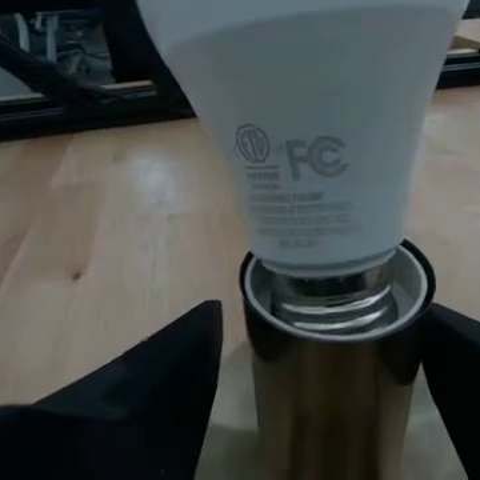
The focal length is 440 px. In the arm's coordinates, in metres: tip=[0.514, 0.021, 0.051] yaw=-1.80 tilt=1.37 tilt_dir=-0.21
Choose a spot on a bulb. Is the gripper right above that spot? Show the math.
Bulb: pixel (307, 74)
Spot straight below the gripper: (321, 453)
Error right in the picture ≈ -0.002 m
Error up in the picture ≈ -0.017 m (measured parallel to the ground, though from here the point appears above the landing spot)
Picture right, in the arm's axes = (cos(yaw), sin(yaw)) = (cos(-1.80), sin(-1.80)) = (-0.227, -0.974)
Picture up, in the arm's axes = (-sin(yaw), cos(yaw)) = (0.974, -0.227)
Move = error right * picture right + error up * picture up = -0.002 * (-0.227, -0.974) + (-0.017) * (0.974, -0.227) = (-0.016, 0.006) m
New position = tip + move = (0.514, 0.021) + (-0.016, 0.006) = (0.498, 0.027) m
Distance to move = sqrt((-0.016)^2 + 0.006^2) = 0.017 m
Lined up (within 0.02 m)? 0.017 < 0.02, so yes
